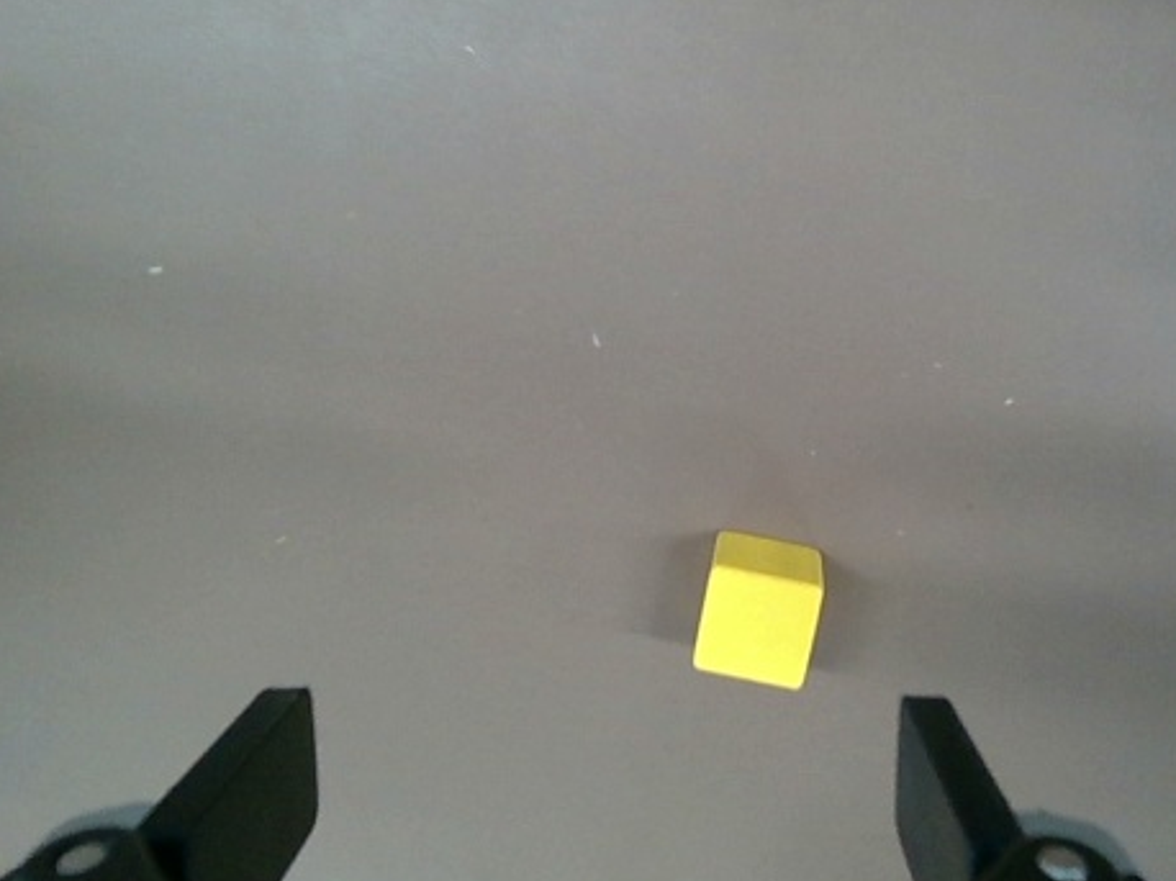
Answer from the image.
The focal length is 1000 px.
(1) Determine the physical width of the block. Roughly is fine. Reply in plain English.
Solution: 5cm
